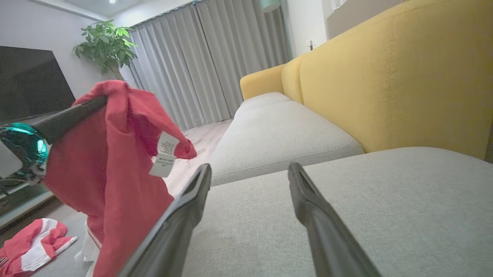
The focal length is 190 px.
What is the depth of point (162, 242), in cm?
6.3
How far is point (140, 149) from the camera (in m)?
0.243
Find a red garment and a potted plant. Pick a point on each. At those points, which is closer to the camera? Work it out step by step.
Red garment: pixel (115, 173), depth ≈ 21.6 cm
Potted plant: pixel (103, 46), depth ≈ 259.4 cm
Comparison: 21.6 < 259.4
Closer: red garment
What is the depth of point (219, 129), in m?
2.981
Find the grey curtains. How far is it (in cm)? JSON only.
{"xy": [200, 65], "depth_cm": 342.1}
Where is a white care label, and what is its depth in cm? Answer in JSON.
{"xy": [163, 157], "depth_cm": 24.6}
